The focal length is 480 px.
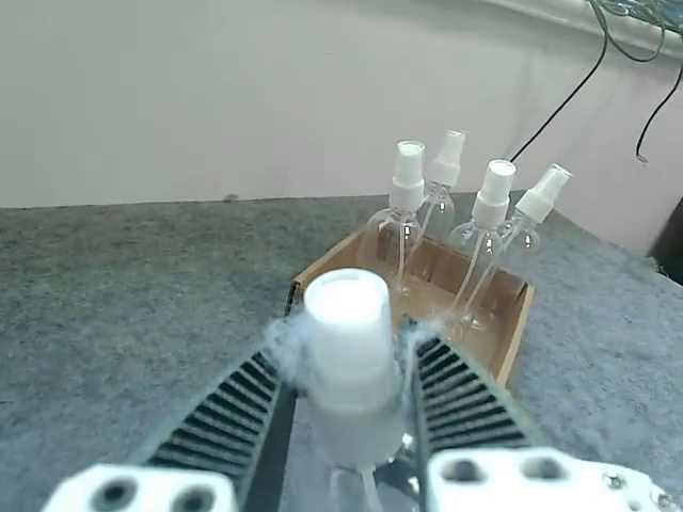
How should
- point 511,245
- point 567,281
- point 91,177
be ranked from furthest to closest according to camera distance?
1. point 567,281
2. point 91,177
3. point 511,245

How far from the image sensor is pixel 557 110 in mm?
654

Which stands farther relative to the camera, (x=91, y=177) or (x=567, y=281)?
(x=567, y=281)

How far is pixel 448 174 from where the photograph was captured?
1.194ft

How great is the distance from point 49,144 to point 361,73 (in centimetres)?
28.7

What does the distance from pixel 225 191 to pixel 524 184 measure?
1.487 feet

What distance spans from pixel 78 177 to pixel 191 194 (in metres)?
0.098

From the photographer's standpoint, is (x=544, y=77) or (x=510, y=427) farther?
(x=544, y=77)

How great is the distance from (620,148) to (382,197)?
0.448 metres

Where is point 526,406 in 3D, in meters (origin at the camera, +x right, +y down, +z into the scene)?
(0.133, 0.111, 0.347)

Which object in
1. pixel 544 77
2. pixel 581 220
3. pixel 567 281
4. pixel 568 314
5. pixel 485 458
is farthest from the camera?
pixel 581 220

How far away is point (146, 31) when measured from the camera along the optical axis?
0.375m

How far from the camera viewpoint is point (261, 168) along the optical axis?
0.490 metres

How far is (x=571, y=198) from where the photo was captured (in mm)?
791

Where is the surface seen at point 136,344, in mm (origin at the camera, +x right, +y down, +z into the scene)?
(-130, 58, 308)

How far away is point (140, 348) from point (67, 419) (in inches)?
2.42

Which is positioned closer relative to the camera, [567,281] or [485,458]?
[485,458]

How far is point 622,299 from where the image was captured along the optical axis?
0.526m

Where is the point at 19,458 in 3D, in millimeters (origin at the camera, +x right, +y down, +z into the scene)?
(-154, 99, 230)

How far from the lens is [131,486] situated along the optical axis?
73 millimetres

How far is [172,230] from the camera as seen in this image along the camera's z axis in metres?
0.427

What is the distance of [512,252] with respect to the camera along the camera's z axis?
0.367 meters

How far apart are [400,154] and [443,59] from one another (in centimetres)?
27.6
